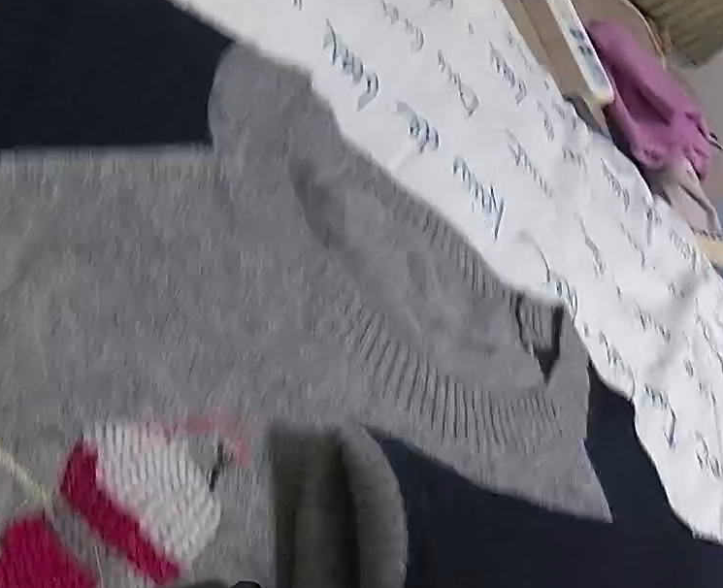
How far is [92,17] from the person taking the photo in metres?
0.19

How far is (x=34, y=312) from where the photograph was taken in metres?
0.14

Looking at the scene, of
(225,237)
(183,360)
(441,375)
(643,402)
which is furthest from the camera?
(643,402)

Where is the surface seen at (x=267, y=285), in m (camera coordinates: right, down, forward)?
(-0.025, -0.003, 0.194)

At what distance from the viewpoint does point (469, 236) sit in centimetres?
29.4

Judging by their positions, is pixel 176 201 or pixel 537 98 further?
pixel 537 98

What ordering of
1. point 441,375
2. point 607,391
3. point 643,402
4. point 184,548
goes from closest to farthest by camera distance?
point 184,548, point 441,375, point 607,391, point 643,402

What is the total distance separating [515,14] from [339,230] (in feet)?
1.75

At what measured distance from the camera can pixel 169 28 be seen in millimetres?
210

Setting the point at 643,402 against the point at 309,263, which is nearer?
the point at 309,263

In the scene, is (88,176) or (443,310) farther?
(443,310)

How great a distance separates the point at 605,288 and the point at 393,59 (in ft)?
0.57

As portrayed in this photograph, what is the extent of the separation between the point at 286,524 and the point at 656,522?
0.672ft

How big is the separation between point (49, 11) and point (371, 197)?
0.398 feet

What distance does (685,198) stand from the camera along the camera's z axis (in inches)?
30.20

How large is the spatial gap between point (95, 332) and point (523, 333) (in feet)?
0.60

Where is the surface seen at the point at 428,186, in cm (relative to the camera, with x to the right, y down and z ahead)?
(2.6, -4.3, 28.7)

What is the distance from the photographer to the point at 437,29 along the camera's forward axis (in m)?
0.36

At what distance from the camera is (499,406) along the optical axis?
0.25m

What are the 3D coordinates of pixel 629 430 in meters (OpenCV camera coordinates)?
(0.124, 0.062, 0.318)

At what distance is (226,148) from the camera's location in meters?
0.20

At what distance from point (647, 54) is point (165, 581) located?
0.89m

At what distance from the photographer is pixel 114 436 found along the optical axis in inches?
5.64
